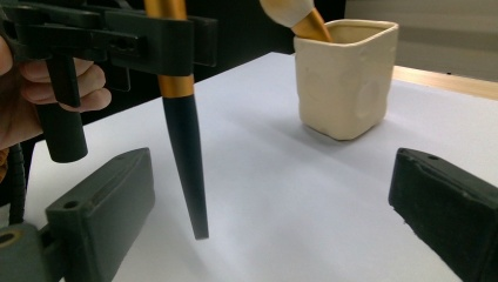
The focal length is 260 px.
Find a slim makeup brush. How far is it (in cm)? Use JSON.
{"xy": [175, 85], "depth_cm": 11.8}
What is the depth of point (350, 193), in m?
0.225
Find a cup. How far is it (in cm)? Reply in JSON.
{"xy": [344, 67], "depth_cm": 23.0}
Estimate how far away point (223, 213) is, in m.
0.231
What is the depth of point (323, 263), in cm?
17.9
